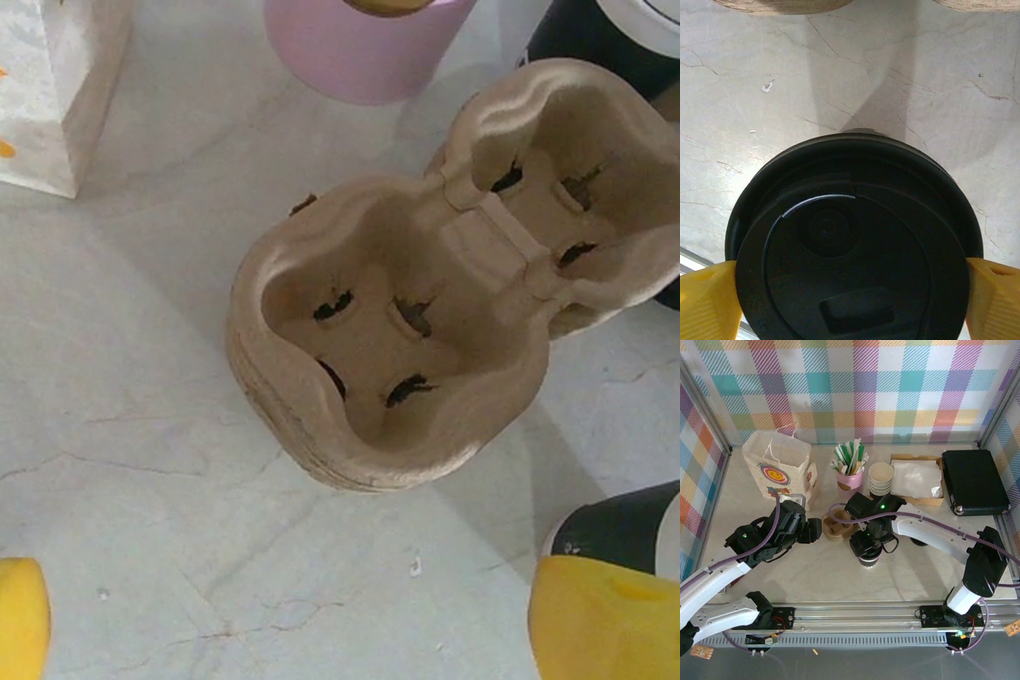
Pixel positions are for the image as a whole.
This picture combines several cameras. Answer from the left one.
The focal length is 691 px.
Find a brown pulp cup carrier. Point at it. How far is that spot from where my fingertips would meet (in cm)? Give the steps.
Where the fingertips would meet: pixel (288, 595), depth ≈ 9.3 cm
Brown pulp cup carrier: pixel (468, 272), depth ≈ 26.5 cm
Ahead = object depth - fingertip depth = 26.5 - 9.3 = 17.2 cm
Right of the fingertips ≈ 7.1 cm
Down from the fingertips ≈ -5.9 cm
Straight-line distance = √(ahead² + right² + down²) = √(17.2² + 7.1² + (-5.9)²) = 19.5 cm
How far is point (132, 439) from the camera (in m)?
0.303
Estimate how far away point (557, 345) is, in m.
0.356
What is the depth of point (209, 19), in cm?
37.5
